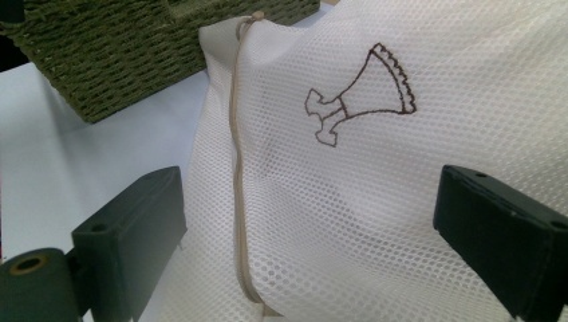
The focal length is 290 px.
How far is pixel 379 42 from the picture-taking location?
0.190m

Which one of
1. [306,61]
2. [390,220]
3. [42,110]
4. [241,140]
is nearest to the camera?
[390,220]

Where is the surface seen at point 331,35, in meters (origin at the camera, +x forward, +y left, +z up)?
(0.211, -0.035, 0.091)

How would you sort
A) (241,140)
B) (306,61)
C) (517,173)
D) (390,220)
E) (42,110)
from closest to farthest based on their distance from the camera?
(517,173) → (390,220) → (306,61) → (241,140) → (42,110)

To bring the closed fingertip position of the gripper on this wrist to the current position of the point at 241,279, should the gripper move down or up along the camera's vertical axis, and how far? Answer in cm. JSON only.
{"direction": "down", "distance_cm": 6.6}

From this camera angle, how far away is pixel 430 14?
0.180 meters

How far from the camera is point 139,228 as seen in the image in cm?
6.9

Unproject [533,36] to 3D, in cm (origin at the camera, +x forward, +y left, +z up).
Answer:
(15.3, -13.3, 6.6)

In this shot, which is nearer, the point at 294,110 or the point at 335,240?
the point at 335,240

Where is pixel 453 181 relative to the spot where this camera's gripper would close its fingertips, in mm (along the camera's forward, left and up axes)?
(-26, -42, 0)

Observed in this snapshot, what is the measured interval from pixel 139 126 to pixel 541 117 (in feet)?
1.135

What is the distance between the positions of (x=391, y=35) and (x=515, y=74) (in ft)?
0.236

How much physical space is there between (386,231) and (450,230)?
101mm

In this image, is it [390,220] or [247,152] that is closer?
[390,220]

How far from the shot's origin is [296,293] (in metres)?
0.163

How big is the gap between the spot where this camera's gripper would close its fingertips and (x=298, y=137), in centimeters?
11.7

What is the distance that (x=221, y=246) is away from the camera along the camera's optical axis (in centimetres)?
20.9

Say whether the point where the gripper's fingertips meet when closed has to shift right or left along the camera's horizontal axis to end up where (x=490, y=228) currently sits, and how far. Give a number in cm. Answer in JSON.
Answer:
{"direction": "right", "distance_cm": 4.3}

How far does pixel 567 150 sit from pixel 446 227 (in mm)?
106

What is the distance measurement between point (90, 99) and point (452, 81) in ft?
1.173

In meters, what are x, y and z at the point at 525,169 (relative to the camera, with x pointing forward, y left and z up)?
(0.149, -0.125, -0.005)

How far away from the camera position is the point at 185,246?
0.213m

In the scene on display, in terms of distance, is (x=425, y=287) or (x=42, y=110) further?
(x=42, y=110)

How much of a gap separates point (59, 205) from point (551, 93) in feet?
1.224

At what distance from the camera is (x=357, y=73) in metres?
0.196

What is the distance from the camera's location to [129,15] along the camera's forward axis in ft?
1.026

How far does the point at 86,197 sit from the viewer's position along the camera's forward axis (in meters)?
0.270
